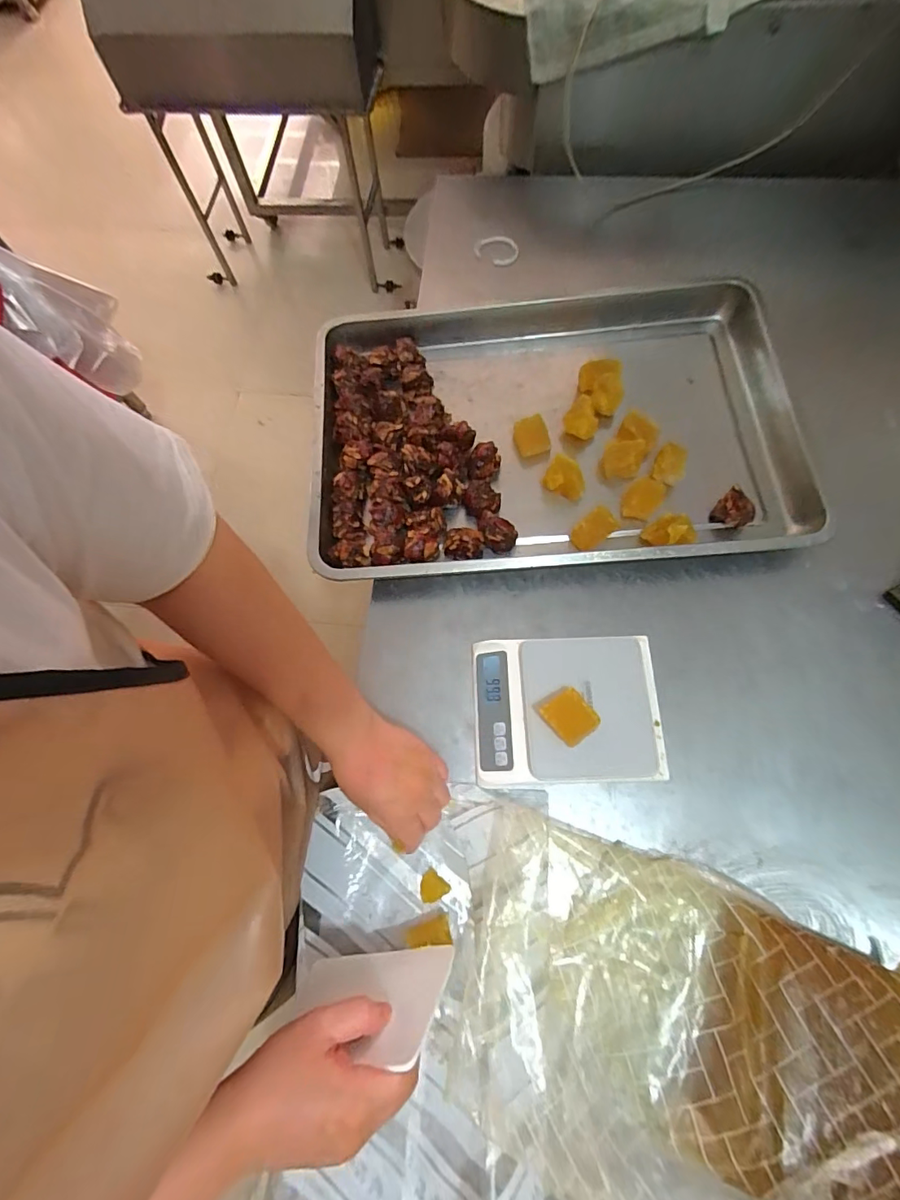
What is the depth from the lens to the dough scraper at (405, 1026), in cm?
38.8
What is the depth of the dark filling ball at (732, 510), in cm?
57.9
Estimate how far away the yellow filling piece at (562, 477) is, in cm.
60.3
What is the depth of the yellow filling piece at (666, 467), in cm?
59.2
